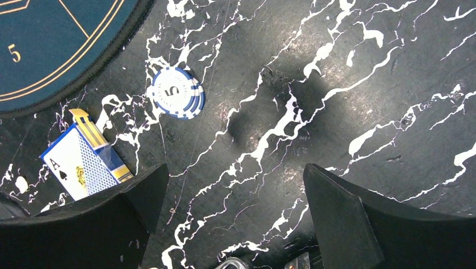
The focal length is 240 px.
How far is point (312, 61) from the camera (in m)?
0.184
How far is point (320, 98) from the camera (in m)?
0.189
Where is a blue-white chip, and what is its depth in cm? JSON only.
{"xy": [174, 91], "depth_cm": 20.6}
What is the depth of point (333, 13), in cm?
17.2
